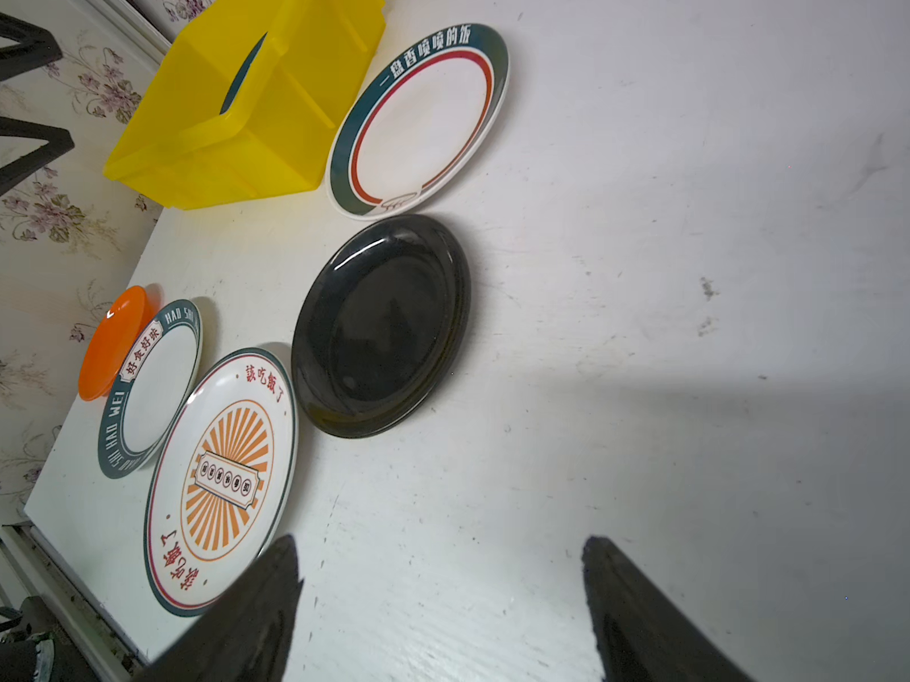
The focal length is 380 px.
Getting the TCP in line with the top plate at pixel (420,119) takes ten millimetres left and ninety-seven millimetres up.
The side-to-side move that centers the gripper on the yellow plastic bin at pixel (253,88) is one hundred forty-seven millimetres left.
